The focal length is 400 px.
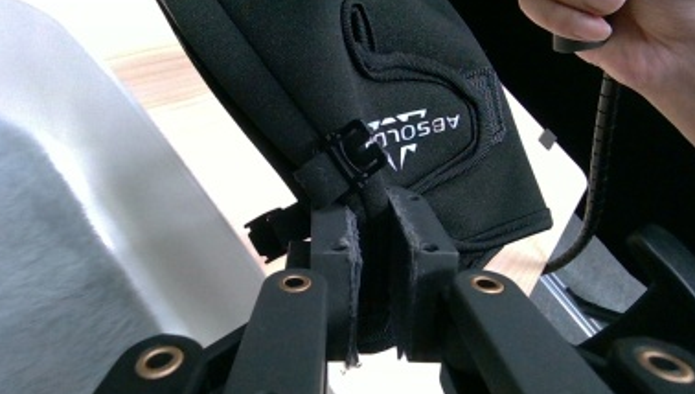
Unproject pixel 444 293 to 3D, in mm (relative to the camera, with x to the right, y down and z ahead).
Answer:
(18, 18, 77)

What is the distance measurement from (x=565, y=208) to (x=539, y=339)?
0.505 meters

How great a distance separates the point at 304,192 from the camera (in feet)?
0.327

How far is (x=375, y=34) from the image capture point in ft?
0.366

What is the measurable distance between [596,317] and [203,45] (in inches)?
59.28

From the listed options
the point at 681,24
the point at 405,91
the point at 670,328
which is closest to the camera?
the point at 405,91

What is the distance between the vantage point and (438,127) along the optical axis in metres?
0.118

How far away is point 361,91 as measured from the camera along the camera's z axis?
0.107 meters

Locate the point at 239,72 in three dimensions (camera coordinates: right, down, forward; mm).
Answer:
(-25, -29, 93)

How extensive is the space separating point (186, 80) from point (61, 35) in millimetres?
139

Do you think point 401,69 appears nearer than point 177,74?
Yes

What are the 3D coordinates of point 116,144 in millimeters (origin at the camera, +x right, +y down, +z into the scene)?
(-114, -26, 191)

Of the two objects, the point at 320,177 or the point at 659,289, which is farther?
the point at 659,289

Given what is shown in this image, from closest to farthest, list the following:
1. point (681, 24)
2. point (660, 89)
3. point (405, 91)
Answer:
point (405, 91) < point (681, 24) < point (660, 89)

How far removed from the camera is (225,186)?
0.938 feet

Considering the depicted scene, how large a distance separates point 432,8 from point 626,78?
0.143 meters

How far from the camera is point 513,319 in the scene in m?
0.063

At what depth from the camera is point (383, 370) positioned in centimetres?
27.6

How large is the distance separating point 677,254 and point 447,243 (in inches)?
20.87

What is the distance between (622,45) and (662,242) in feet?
1.252

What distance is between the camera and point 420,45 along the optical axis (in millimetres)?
119

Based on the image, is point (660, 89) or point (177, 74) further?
point (177, 74)

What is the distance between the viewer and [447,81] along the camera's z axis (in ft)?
0.394
